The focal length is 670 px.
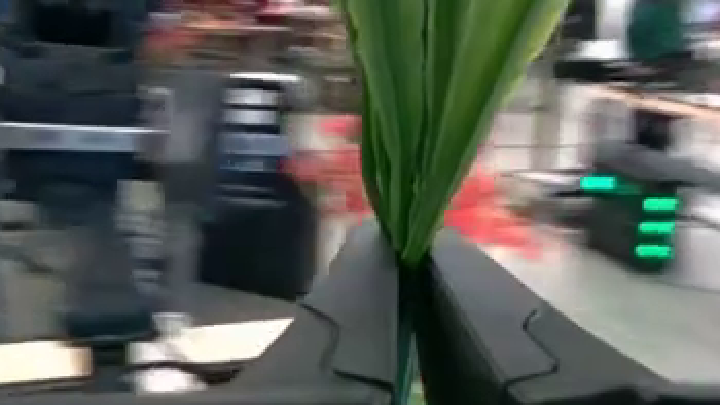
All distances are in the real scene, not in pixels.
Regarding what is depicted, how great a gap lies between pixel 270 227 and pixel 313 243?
0.188 metres

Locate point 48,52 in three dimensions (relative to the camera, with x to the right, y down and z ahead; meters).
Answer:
(-0.128, -0.061, 0.263)

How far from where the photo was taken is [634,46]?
146.74 inches

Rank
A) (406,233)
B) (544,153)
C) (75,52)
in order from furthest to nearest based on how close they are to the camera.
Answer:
1. (544,153)
2. (75,52)
3. (406,233)

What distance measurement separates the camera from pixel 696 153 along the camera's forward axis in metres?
3.639

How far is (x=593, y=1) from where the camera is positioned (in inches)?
153.80

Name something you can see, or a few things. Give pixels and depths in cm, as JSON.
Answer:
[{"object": "green flower stem", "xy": [422, 27], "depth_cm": 9.4}]

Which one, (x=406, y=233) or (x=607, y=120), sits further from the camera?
(x=607, y=120)

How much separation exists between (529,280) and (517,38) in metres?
3.293

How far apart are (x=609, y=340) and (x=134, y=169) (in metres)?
2.734

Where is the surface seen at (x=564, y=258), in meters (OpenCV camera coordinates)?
(1.053, 0.279, 3.543)

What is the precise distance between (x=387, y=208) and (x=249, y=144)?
0.206 m

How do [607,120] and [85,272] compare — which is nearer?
[85,272]

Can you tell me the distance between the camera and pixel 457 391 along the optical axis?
78 millimetres

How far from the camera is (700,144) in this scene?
3.632 meters

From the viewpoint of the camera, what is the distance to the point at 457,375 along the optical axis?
77 millimetres

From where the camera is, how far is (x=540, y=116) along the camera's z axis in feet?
14.709

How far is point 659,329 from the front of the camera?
2.842 m
